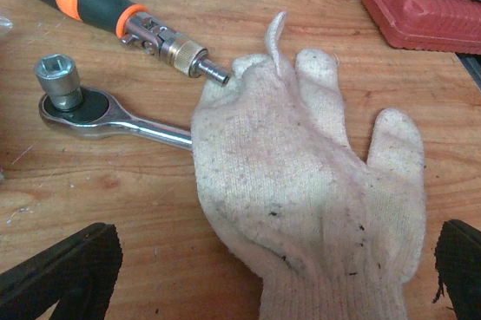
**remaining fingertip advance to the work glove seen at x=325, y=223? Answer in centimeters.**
4.6

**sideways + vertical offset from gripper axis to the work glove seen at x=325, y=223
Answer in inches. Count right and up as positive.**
(0.8, -1.5)

